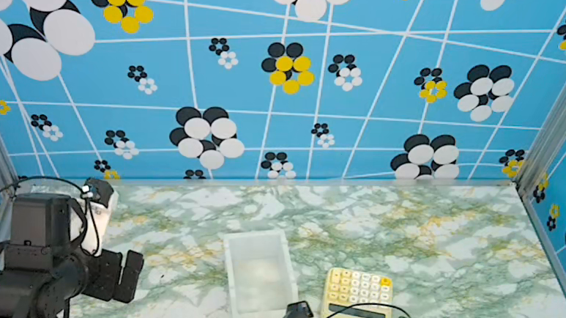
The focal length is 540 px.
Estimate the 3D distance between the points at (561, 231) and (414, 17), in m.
0.56
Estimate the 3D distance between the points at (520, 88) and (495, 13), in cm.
18.9
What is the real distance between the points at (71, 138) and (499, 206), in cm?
94.4
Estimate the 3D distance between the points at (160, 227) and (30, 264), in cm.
58.8
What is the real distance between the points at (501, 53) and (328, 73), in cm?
32.1
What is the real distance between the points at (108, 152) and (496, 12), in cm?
81.7
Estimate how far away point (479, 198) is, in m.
1.20
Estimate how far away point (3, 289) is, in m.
0.51
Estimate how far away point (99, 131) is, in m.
1.17
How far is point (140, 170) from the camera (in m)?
1.24
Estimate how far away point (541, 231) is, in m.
1.19
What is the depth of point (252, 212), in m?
1.17
